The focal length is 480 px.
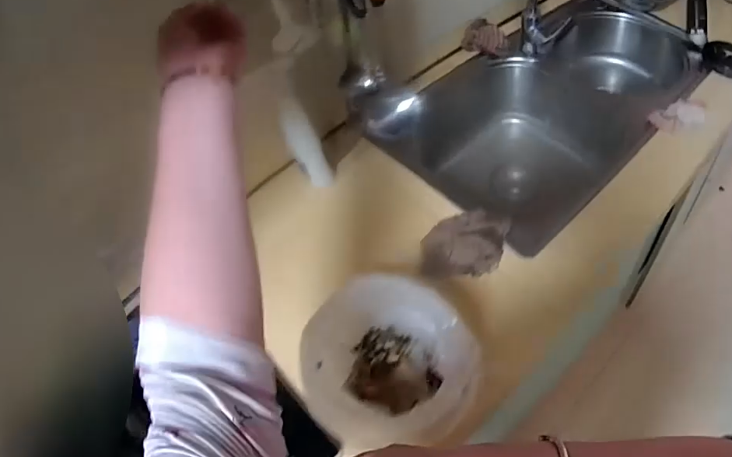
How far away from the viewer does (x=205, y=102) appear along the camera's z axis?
331mm

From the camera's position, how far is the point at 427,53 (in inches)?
40.10

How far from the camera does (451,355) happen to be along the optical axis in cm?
49.7

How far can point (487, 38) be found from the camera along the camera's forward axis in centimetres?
98.6

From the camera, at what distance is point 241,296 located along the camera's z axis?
0.32 metres

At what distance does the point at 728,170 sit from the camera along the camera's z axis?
1.53 metres

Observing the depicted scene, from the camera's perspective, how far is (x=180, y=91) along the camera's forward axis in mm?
328

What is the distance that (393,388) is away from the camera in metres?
0.56

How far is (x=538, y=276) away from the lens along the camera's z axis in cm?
66.4
